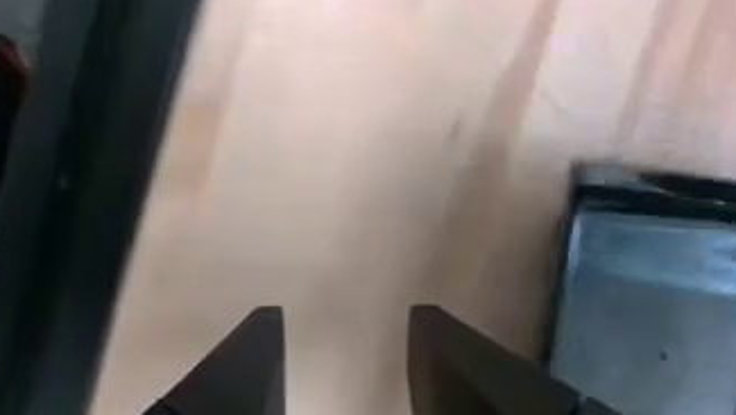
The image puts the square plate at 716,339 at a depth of 12 cm.
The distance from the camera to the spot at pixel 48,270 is 10 cm.
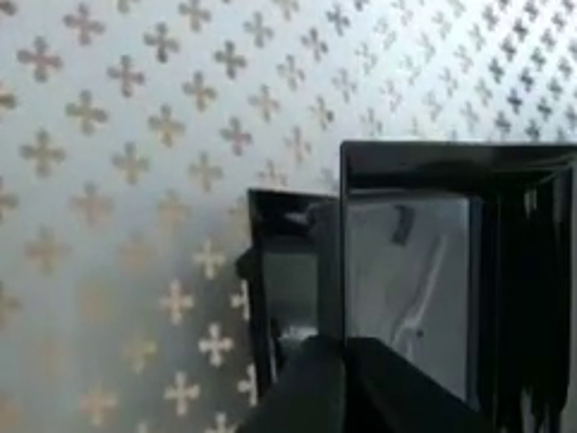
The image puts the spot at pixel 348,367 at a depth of 9 cm.
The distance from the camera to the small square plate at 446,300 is 13 cm.
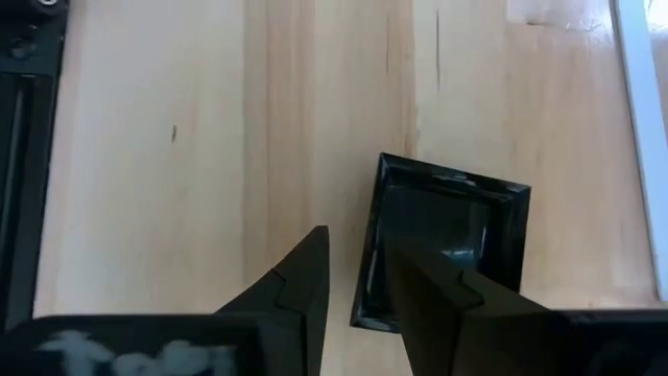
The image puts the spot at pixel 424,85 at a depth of 15 cm.
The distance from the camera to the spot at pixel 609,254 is 15 cm.
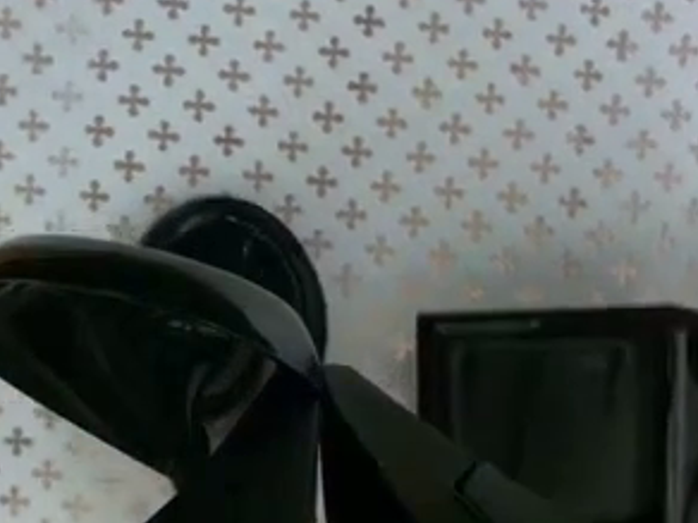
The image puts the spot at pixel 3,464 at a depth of 19 cm.
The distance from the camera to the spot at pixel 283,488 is 7 cm.
